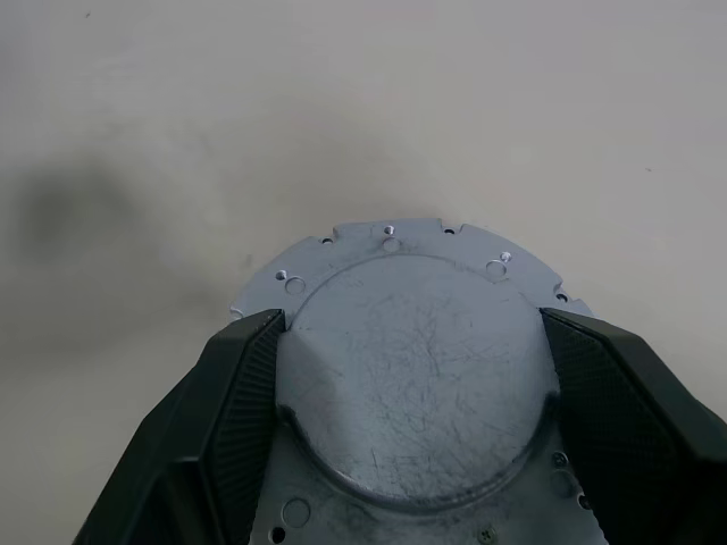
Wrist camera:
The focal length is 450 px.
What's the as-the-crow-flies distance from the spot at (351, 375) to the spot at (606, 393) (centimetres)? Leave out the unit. 4
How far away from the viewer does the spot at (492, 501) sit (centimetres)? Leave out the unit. 8
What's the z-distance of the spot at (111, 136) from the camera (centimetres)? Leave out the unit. 18
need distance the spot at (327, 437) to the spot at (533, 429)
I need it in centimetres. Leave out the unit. 4
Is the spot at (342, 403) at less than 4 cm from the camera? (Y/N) N
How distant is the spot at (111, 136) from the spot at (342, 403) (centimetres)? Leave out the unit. 16
